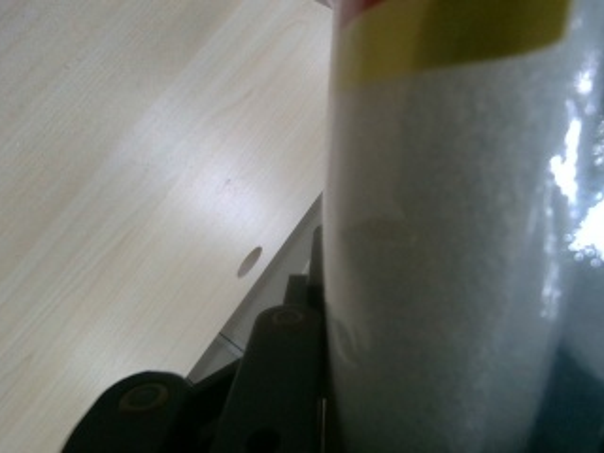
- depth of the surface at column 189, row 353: 53.7 cm
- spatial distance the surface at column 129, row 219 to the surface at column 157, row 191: 2.6 cm
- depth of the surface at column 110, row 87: 20.8 cm
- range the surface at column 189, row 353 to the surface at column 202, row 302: 9.7 cm
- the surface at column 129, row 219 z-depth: 27.9 cm
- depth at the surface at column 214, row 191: 36.2 cm
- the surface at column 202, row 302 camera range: 48.3 cm
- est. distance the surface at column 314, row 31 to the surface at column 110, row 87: 21.6 cm
